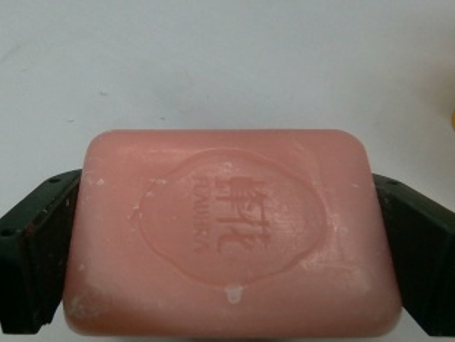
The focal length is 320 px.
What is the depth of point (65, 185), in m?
0.083
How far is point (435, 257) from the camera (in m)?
0.066
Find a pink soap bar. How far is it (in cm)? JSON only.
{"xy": [229, 247], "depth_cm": 7.1}
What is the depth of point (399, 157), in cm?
13.8
